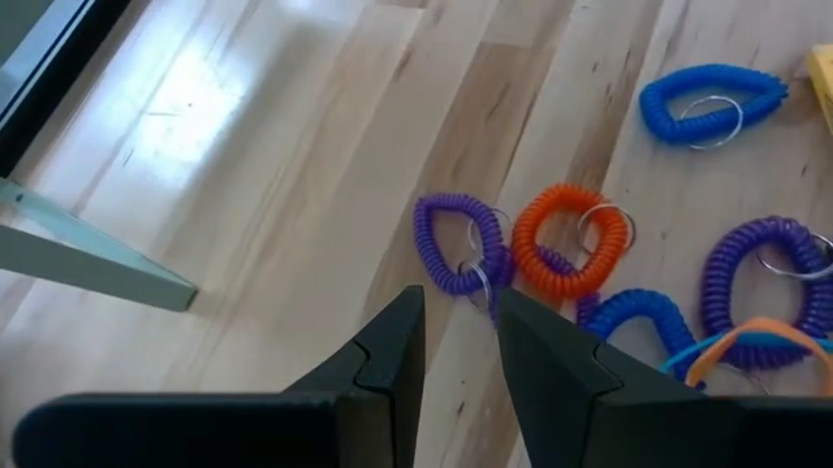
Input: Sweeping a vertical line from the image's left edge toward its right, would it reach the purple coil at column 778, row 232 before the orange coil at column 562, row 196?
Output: No
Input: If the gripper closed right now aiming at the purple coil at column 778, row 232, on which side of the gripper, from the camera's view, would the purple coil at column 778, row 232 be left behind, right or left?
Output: Right
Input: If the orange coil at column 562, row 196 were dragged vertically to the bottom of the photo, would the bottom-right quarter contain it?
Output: Yes
